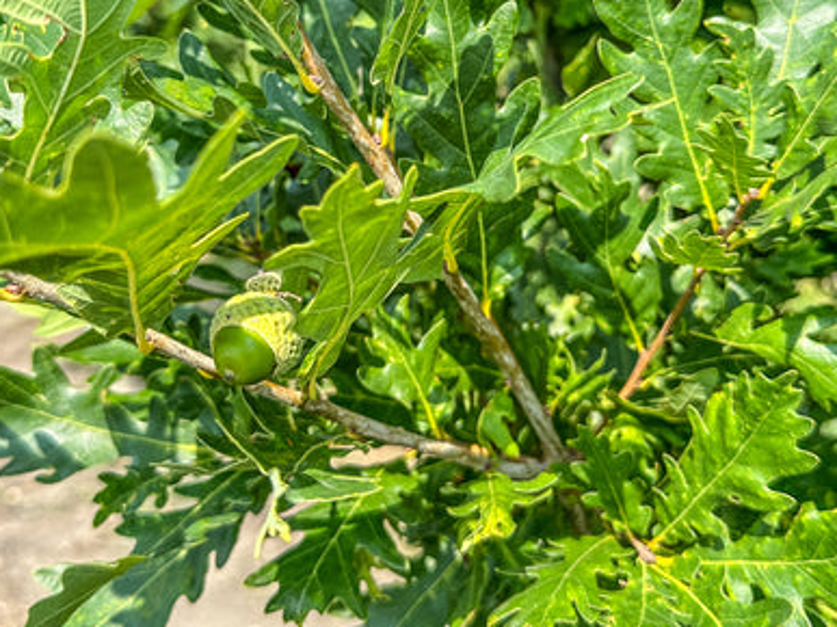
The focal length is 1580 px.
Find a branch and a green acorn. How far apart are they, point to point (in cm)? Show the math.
Branch: pixel (312, 55), depth: about 31.4 cm
Green acorn: pixel (256, 334), depth: about 30.0 cm
Difference in the image plane: about 5.5 cm
Depth difference = 31.4 - 30.0 = 1.4 cm
Distance = sqrt(difference in the image plane^2 + depth difference^2) = sqrt(5.5^2 + 1.4^2) = 5.7 cm
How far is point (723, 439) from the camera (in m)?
0.342
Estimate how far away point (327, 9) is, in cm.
38.6
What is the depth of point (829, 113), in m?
0.341
